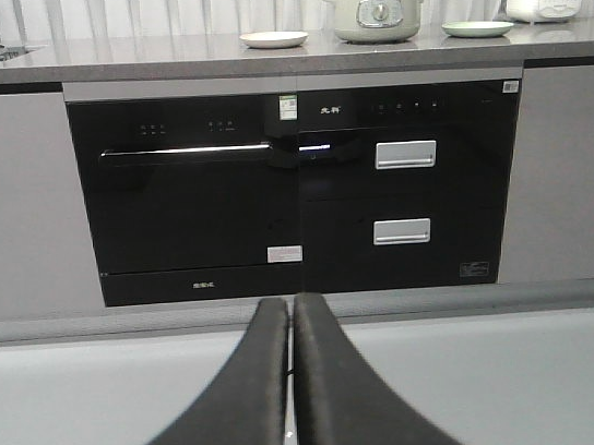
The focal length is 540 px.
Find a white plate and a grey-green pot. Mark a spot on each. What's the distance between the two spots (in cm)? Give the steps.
White plate: pixel (275, 39), depth ≈ 144.6 cm
Grey-green pot: pixel (377, 14), depth ≈ 141.1 cm
Gap across the image ≈ 27.0 cm
Depth gap = 144.6 − 141.1 = 3.5 cm
Straight-line distance = √(gap across the image² + depth gap²) = √(27.0² + 3.5²) = 27.2 cm
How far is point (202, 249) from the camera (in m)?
1.539
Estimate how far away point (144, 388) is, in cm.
142.3
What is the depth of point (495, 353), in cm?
150.8
